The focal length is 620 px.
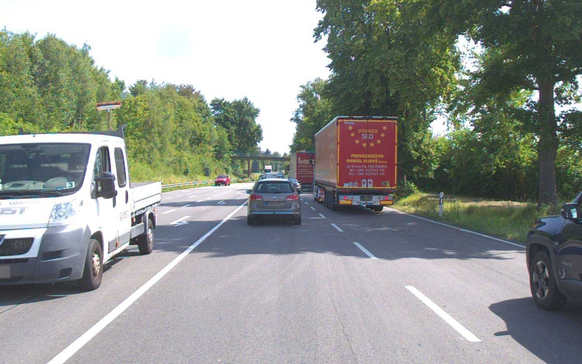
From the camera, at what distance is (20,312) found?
280 inches

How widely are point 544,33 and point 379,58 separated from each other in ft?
76.7

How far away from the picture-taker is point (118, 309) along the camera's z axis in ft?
23.5

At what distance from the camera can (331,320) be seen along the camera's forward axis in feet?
22.1

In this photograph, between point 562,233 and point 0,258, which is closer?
point 562,233

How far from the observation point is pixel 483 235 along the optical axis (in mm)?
17077

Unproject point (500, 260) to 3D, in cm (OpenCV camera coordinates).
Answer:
(391, 140, 1163)

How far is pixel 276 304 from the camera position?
7606mm

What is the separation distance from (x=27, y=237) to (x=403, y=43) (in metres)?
37.2

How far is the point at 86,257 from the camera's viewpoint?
8151 millimetres

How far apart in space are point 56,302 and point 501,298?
5.57 meters

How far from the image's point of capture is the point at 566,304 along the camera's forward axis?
7.00 m

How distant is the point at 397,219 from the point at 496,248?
30.5 feet

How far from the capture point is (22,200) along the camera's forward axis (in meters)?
8.12

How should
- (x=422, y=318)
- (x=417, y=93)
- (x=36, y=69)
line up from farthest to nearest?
(x=36, y=69)
(x=417, y=93)
(x=422, y=318)

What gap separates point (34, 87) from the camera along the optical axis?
61331 millimetres

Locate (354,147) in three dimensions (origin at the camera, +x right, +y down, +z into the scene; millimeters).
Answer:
(2603, -1377, 25715)

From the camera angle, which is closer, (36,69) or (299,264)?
(299,264)

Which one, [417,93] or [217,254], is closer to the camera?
[217,254]

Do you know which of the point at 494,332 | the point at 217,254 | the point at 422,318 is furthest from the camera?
the point at 217,254

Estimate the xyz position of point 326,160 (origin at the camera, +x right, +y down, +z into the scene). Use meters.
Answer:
(1.82, -1.02, 31.57)

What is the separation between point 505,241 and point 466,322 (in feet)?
30.8

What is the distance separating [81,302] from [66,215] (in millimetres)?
1177
